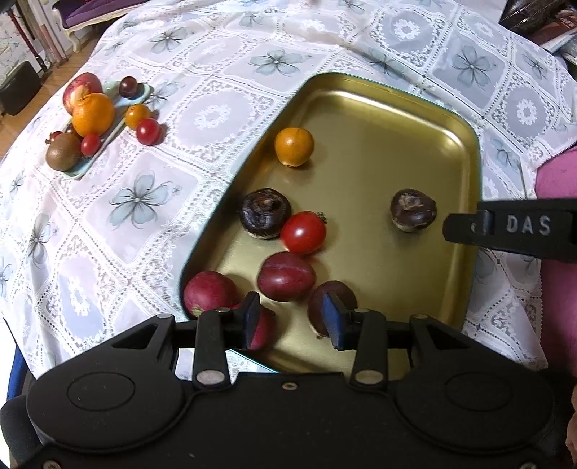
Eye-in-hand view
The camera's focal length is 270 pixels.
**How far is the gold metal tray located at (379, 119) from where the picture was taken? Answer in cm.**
28.3

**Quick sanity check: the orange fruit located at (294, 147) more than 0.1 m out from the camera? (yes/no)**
yes

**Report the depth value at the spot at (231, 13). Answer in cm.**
37.4

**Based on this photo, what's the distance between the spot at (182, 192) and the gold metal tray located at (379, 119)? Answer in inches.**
9.2

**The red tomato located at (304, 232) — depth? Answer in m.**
0.203

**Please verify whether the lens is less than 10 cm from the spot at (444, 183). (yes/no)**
no

